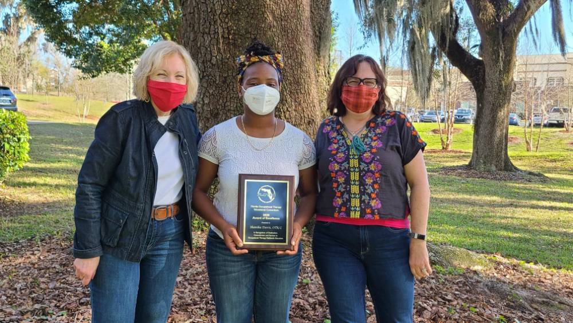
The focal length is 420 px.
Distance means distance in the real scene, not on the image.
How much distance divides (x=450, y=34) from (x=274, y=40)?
11.9 metres

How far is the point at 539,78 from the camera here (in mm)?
29688

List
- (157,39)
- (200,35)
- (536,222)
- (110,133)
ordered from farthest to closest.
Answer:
(157,39) > (536,222) > (200,35) > (110,133)

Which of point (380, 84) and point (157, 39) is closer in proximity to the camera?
point (380, 84)

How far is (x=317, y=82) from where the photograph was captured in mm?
4992

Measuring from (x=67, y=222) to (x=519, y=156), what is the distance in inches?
774

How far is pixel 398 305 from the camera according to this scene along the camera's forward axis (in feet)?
7.89

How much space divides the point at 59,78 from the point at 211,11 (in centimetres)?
4660

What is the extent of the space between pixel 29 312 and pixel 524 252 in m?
6.67

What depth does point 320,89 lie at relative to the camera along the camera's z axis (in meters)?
5.29

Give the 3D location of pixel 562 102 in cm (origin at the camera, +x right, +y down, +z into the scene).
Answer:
(1868, -400, 2855)

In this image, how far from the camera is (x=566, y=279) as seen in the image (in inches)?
219

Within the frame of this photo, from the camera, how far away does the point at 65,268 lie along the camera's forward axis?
4723 mm

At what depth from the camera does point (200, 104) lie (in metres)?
4.66

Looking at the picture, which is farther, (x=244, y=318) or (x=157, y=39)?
(x=157, y=39)

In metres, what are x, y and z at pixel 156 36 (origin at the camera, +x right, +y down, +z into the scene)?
(-4.32, -4.14, 13.97)

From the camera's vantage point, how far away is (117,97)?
49.6 metres

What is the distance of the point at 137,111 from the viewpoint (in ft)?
7.55

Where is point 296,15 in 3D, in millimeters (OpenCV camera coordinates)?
(108, -1565, 4535)

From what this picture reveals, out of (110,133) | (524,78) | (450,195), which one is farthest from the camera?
(524,78)

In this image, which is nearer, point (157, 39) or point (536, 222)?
point (536, 222)

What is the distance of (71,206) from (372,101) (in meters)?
7.62

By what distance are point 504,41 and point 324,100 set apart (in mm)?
11038
